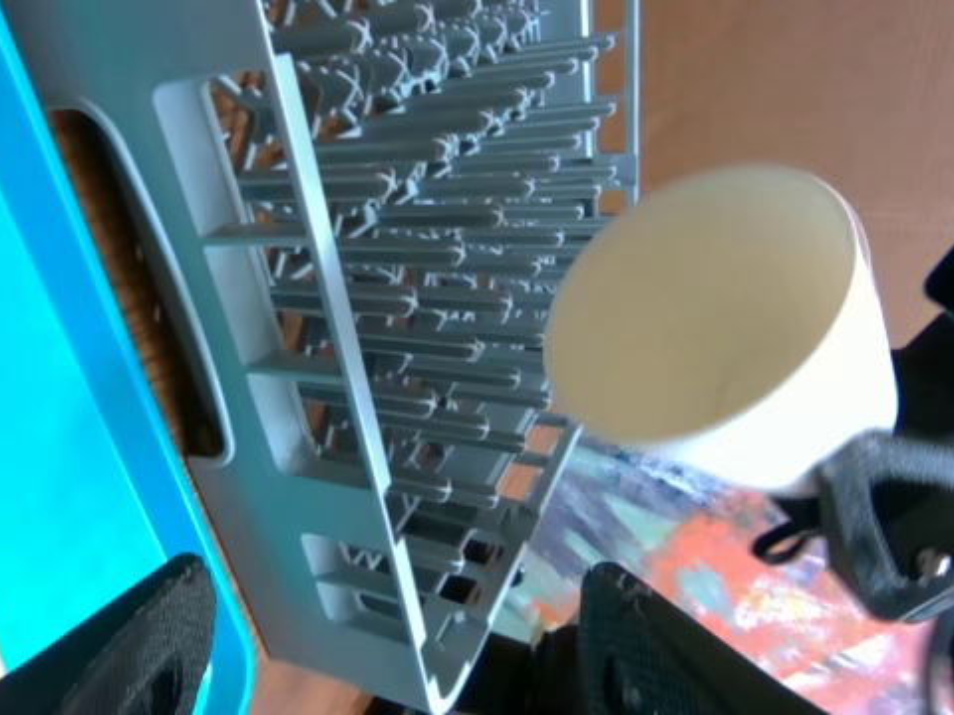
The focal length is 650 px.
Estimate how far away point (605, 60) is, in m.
0.58
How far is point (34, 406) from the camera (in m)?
0.23
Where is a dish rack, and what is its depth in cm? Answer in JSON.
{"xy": [368, 177], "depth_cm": 24.9}
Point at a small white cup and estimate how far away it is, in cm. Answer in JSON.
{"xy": [718, 360], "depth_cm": 14.8}
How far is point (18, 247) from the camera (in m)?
0.22
